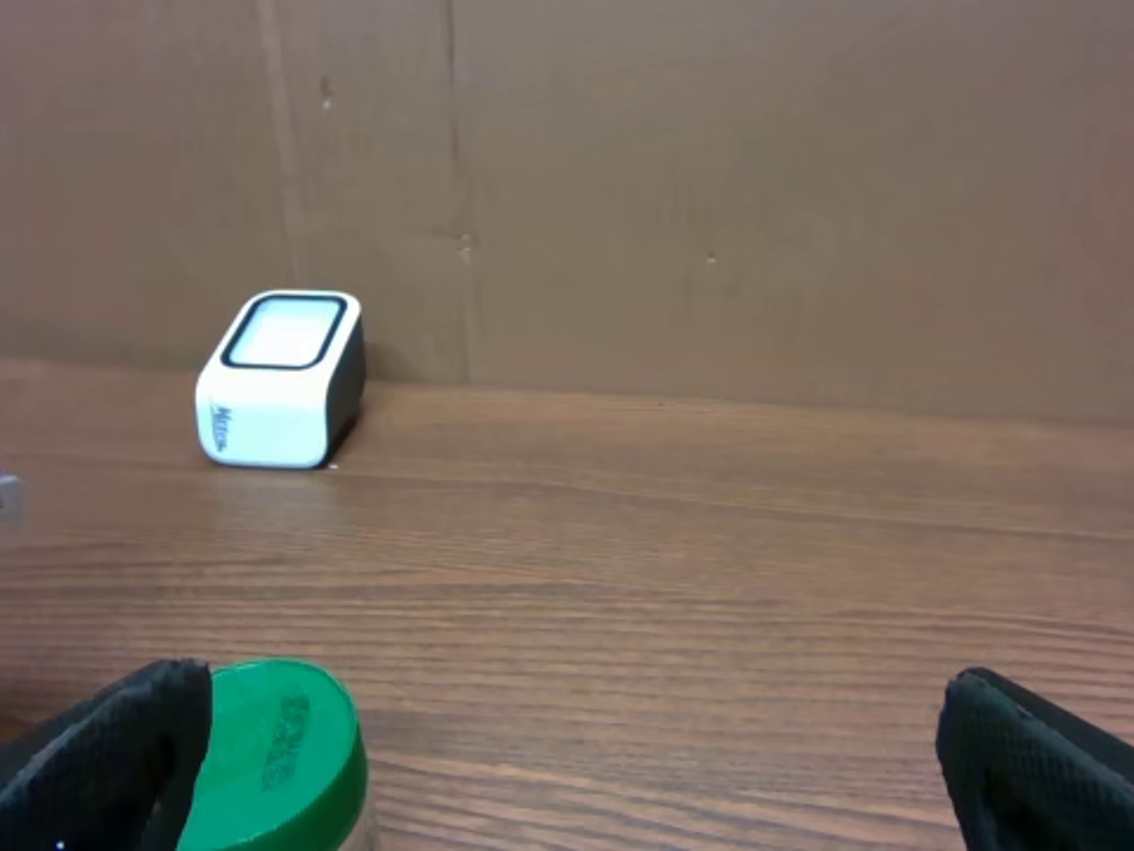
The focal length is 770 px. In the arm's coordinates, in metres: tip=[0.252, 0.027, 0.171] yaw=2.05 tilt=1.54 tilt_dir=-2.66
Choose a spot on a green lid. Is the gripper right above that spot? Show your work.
Green lid: at (282, 783)
Going straight down, the gripper lands: below the picture
Gap right in the picture: about -0.068 m
Gap up in the picture: about 0.052 m
Picture right, in the arm's axes = (cos(yaw), sin(yaw)) = (cos(2.05), sin(2.05)) = (-0.461, 0.887)
Picture up, in the arm's axes = (-sin(yaw), cos(yaw)) = (-0.887, -0.461)
Move = gap right * picture right + gap up * picture up = -0.068 * (-0.461, 0.887) + 0.052 * (-0.887, -0.461) = (-0.015, -0.084) m
Goal = tip + move = (0.252, 0.027) + (-0.015, -0.084) = (0.237, -0.057) m
Distance to move = sqrt((-0.015)^2 + (-0.084)^2) = 0.085 m
Lined up (within 0.02 m)? 0.085 >= 0.02, so no
